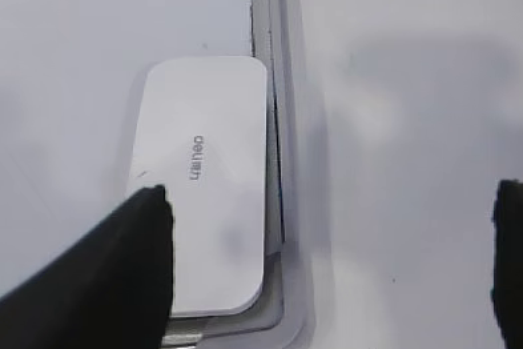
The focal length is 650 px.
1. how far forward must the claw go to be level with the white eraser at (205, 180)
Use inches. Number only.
5.6
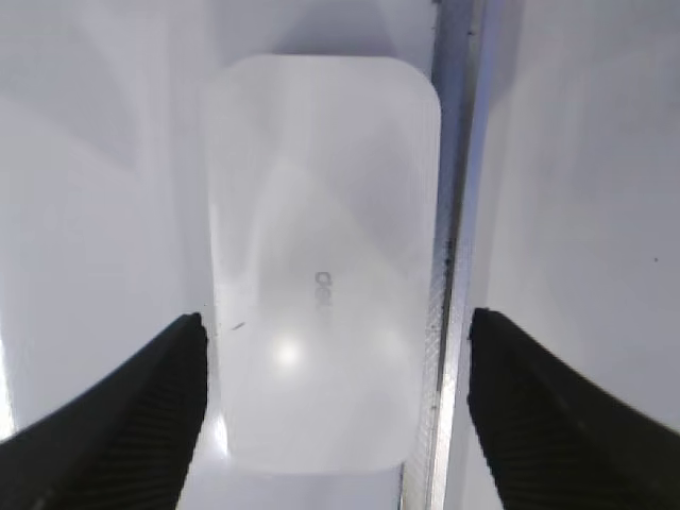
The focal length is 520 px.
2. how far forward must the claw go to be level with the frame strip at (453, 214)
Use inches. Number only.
2.9
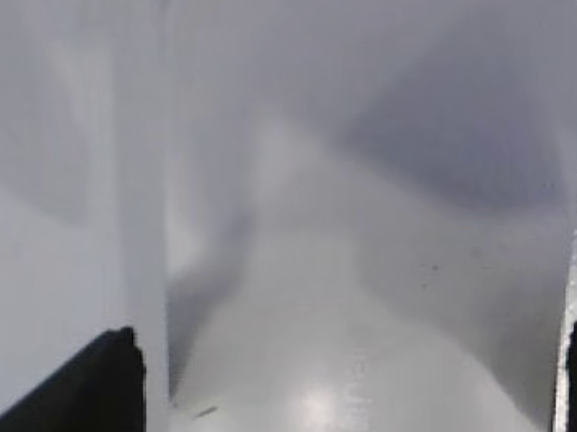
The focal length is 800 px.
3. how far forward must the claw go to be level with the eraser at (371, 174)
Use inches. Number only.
0.6
